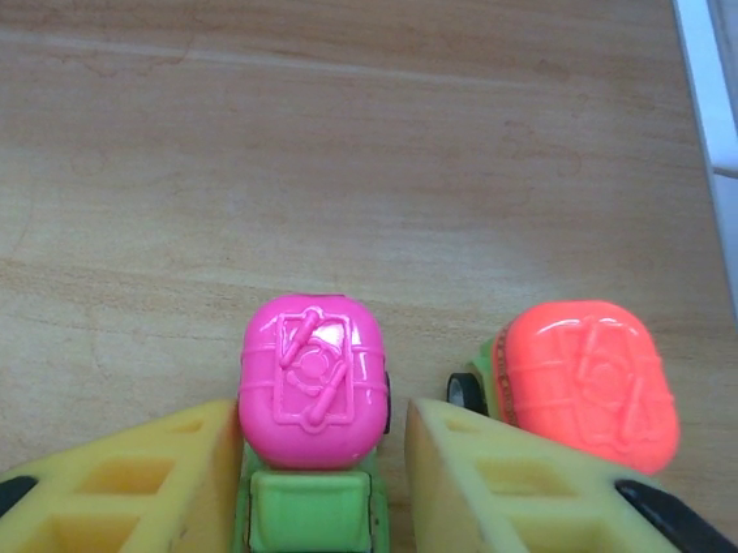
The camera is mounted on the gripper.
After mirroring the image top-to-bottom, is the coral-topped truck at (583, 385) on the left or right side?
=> right
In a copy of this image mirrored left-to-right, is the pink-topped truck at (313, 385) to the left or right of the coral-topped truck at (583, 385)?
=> right
